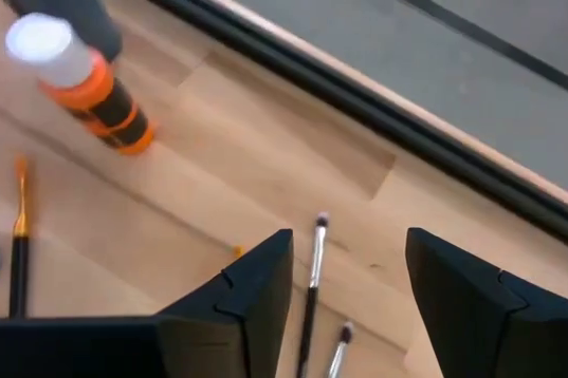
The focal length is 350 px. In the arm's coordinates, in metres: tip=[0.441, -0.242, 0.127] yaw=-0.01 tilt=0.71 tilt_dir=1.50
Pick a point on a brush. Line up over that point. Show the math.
Brush: at (314, 280)
Where the gripper would land: (329, 281)
Gap right in the image ≈ -0.010 m
Gap up in the image ≈ 0.000 m
Image right, in the arm's axes = (cos(yaw), sin(yaw)) = (cos(-0.01), sin(-0.01)) = (1.000, -0.010)
Image up, in the arm's axes = (-sin(yaw), cos(yaw)) = (0.010, 1.000)
Move = gap right × image right + gap up × image up = -0.010 × (1.000, -0.010) + 0.000 × (0.010, 1.000) = (-0.010, 0.000) m
New position = tip + move = (0.441, -0.242) + (-0.010, 0.000) = (0.431, -0.242) m
Length of the move = √((-0.010)² + 0.000²) = 0.010 m
Lined up to begin with (within 0.02 m)? 0.010 < 0.02, so yes
